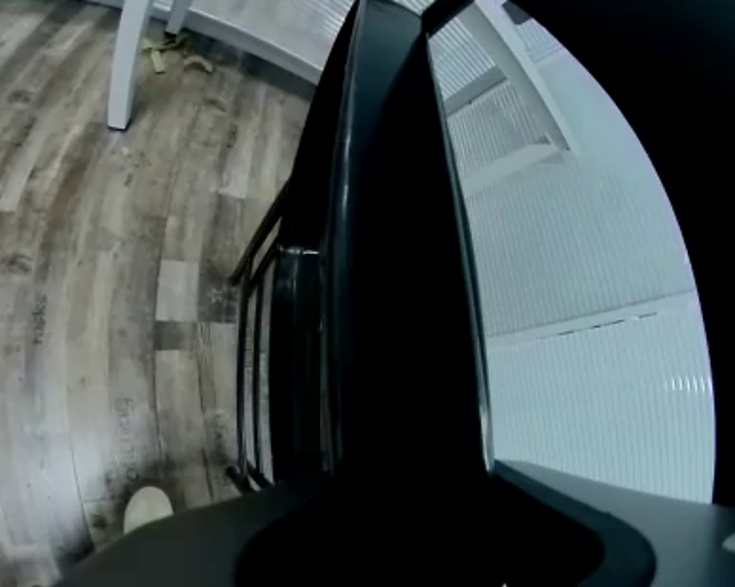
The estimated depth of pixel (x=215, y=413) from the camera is 619 mm.
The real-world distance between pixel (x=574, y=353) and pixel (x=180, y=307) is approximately 1133 mm.
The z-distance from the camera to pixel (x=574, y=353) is 758 mm.
